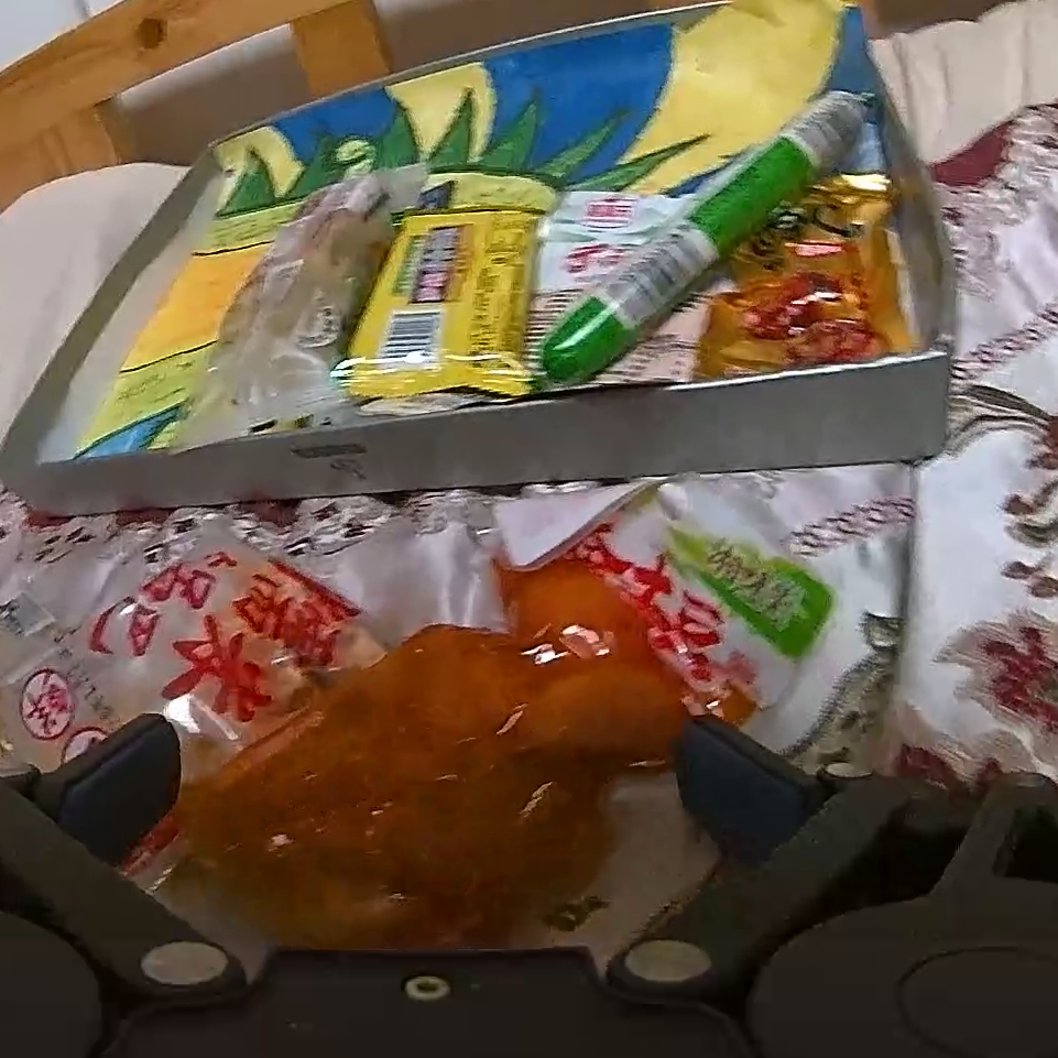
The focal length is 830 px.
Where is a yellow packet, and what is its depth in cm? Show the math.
Location: (446, 313)
Edges: (369, 301), (527, 307)
Size in the image = sqrt((527 - 369)**2 + (307 - 301)**2) = 158 px
Actual size ~ 5.0 cm
Depth = focal length * actual size / size in the image = 830 * 5.0 / 158 = 26.3 cm
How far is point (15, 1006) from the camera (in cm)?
4.6
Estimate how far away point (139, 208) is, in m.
0.430
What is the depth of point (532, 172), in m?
0.332
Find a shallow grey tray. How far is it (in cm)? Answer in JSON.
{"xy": [873, 412], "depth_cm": 16.6}
